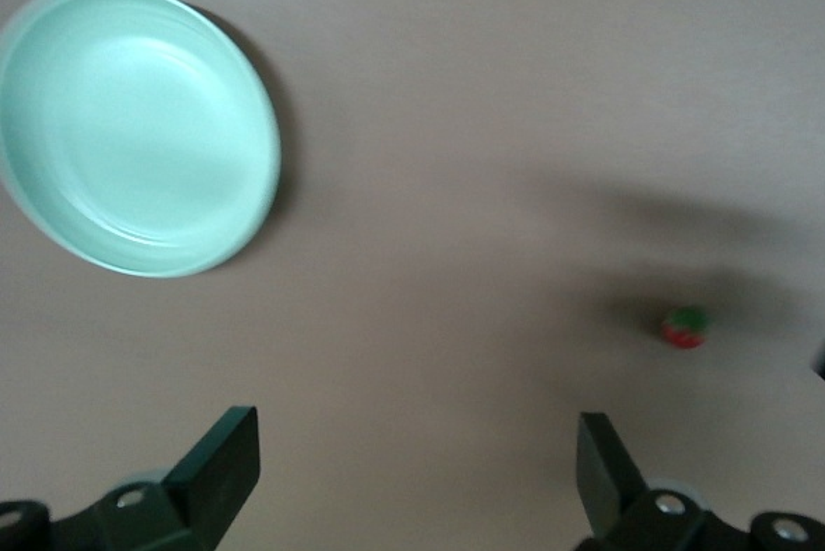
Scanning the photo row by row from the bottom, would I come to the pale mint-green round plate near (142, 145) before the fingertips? No
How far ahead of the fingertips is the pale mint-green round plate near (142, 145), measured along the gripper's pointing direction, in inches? ~9.2 inches
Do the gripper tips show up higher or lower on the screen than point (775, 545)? Higher
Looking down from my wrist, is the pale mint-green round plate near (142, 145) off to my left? Yes
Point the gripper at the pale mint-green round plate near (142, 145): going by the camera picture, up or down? Up
